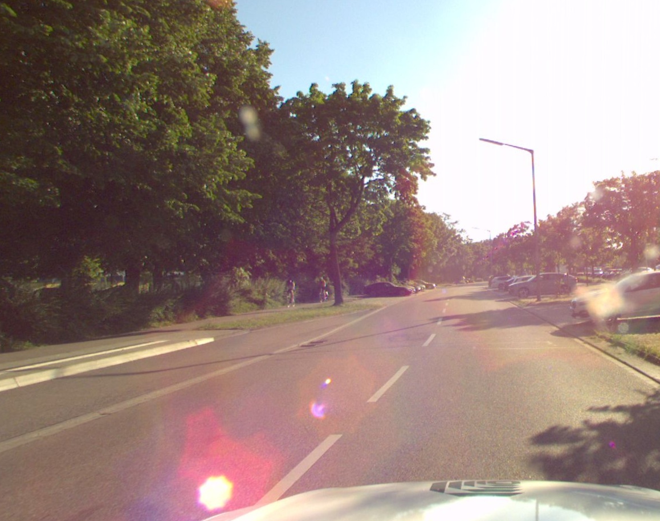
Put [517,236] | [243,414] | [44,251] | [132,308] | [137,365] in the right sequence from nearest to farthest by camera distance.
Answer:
[243,414]
[137,365]
[132,308]
[44,251]
[517,236]

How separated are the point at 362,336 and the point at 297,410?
33.3 ft

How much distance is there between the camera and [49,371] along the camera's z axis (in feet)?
38.7

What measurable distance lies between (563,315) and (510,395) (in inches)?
549

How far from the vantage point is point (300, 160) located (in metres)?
32.6

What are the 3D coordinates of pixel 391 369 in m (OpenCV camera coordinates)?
(1.16, 1.91, 9.83)

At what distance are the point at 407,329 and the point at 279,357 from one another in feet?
18.5

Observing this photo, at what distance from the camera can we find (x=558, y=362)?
360 inches

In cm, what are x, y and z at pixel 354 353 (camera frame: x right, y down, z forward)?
(67, 210, 1271)

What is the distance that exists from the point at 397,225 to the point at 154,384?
145 ft

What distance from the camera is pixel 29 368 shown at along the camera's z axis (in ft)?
40.7

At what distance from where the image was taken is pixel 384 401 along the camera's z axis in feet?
23.5

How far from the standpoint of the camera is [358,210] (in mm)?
37078

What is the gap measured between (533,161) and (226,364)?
21.2 meters

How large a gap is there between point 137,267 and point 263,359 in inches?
702

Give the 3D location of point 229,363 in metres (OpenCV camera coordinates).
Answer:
(-2.02, 2.26, 13.11)

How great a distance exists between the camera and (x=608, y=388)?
673 cm

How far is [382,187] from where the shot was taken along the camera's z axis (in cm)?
3148

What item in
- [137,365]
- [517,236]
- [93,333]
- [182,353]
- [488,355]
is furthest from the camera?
[517,236]

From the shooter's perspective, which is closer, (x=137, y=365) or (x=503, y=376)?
(x=503, y=376)

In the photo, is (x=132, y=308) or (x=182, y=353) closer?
(x=182, y=353)

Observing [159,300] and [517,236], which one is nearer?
[159,300]

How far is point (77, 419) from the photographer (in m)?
8.14
